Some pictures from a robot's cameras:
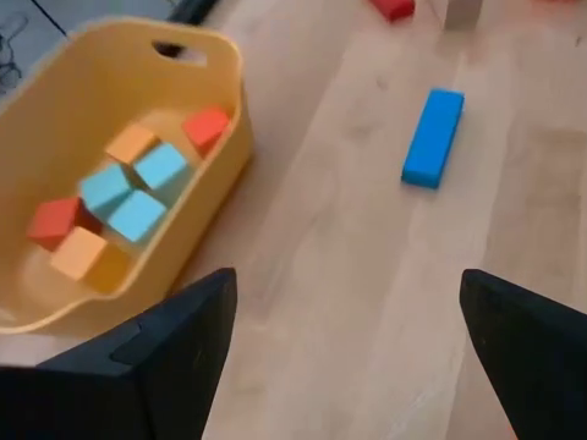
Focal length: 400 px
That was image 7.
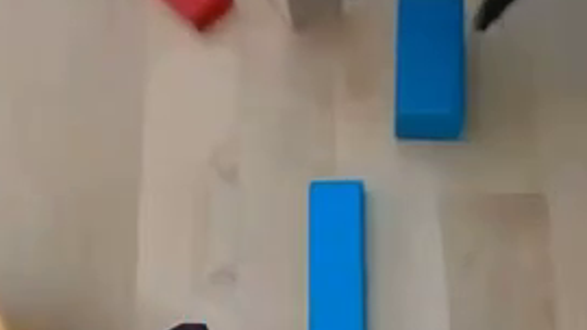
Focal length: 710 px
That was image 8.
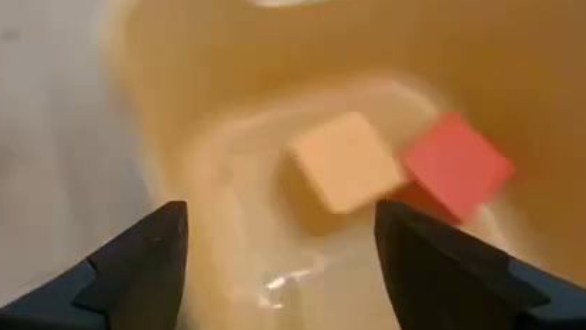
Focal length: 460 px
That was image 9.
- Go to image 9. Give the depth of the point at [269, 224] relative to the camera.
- ~17.1 cm.
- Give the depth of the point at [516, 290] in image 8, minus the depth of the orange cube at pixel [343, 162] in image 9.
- 14.2 cm.
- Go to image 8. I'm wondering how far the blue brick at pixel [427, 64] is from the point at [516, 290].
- ~10.5 cm.
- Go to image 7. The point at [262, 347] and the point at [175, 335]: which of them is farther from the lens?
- The point at [262, 347].
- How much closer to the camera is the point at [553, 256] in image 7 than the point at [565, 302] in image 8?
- 6.9 cm.
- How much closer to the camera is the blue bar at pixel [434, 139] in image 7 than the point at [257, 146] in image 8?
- 7.3 cm.
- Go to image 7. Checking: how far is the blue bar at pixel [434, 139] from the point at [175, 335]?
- ~23.5 cm.
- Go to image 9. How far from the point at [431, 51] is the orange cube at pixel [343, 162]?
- ~6.6 cm.
